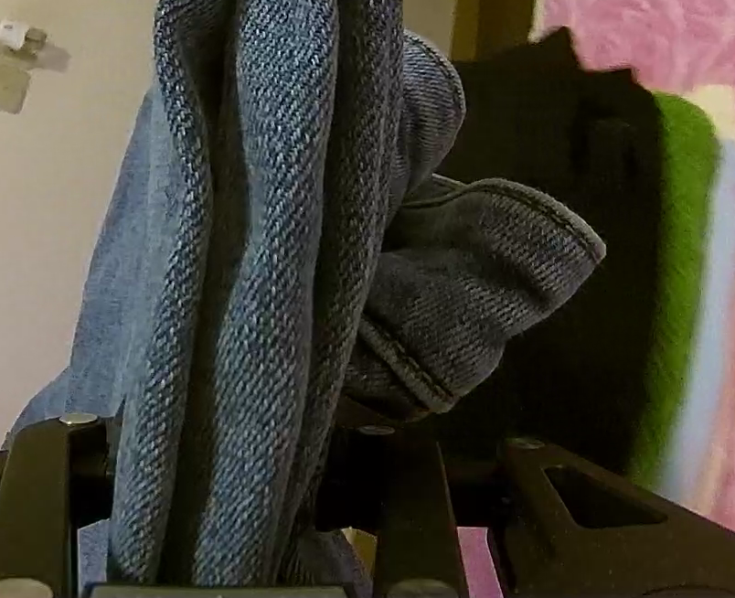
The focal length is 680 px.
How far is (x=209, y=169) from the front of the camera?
0.08 m

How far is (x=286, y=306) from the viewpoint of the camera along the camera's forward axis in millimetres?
81

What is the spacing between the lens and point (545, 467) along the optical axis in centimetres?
9.0

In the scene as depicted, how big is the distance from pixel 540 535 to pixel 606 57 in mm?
589

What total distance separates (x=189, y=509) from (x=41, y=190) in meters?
1.31

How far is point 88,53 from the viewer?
1.26 meters

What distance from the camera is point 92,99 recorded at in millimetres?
1269

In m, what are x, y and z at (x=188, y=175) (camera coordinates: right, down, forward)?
(-0.021, -0.014, 0.078)

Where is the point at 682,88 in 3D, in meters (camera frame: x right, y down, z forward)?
(0.262, -0.161, 0.499)

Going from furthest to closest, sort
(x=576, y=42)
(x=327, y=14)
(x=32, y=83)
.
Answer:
(x=32, y=83) > (x=576, y=42) > (x=327, y=14)

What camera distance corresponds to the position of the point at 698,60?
0.49 m

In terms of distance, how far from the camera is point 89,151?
4.168 feet

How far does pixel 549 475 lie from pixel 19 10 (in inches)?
56.21

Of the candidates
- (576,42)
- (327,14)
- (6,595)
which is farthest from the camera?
(576,42)

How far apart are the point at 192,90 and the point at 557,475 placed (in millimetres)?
69

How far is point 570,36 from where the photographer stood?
595 millimetres

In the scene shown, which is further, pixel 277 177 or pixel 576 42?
pixel 576 42

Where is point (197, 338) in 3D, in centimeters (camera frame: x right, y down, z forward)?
(-2.0, 0.5, 8.1)

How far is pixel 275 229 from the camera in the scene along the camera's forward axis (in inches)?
3.09

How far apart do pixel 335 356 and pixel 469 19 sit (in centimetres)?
194.5

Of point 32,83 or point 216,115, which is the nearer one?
point 216,115

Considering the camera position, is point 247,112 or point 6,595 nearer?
point 6,595
